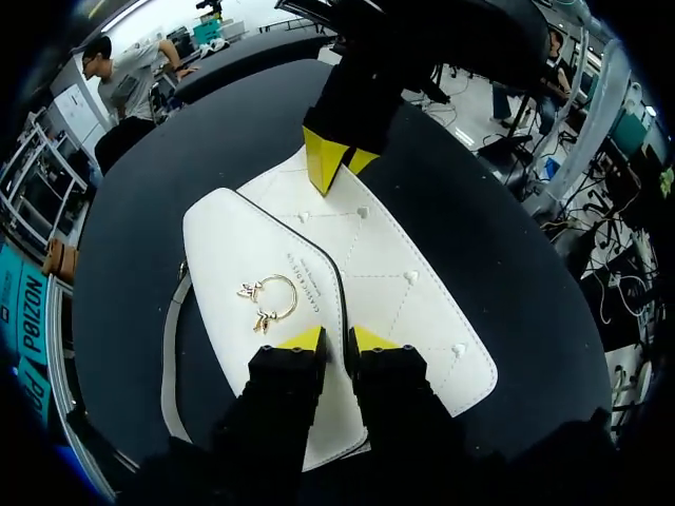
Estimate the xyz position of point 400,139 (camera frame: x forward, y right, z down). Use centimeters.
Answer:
(22.6, 7.2, -12.7)

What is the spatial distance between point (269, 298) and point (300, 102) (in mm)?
305

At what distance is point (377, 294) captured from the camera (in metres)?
0.117

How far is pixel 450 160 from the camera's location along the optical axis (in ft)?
0.680

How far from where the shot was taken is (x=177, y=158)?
0.880 ft

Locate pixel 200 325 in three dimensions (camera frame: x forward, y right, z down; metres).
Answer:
(0.153, -0.113, 0.062)

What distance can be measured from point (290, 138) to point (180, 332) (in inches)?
9.47

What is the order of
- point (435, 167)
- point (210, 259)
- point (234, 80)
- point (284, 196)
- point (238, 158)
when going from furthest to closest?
point (234, 80), point (238, 158), point (435, 167), point (284, 196), point (210, 259)

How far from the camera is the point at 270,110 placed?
0.944 feet

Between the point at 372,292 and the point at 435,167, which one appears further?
the point at 435,167

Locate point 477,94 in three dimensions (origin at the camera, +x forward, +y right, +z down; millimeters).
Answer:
(1760, 1660, -1855)

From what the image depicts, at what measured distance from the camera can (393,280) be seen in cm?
11.6

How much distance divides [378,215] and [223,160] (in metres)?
0.224

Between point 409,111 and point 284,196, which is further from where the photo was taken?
point 409,111

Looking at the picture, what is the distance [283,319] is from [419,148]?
0.719 ft

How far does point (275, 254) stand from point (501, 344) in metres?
0.179

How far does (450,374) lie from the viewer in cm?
9.1

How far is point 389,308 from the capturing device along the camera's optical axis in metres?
0.113

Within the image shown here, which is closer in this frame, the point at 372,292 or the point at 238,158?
the point at 372,292

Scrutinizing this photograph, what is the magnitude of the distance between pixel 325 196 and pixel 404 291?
0.265 ft

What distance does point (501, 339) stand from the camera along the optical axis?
0.418 ft

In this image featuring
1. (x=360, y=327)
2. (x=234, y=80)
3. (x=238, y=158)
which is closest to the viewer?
(x=360, y=327)

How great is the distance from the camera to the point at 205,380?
133mm
